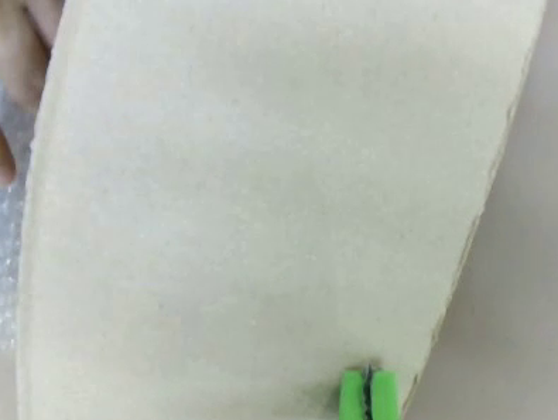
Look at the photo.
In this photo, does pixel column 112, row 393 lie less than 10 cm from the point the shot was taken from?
No.
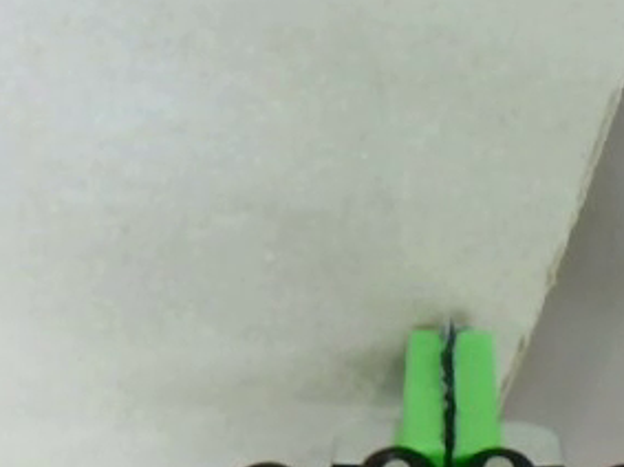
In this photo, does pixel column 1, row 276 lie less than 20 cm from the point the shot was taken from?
Yes.
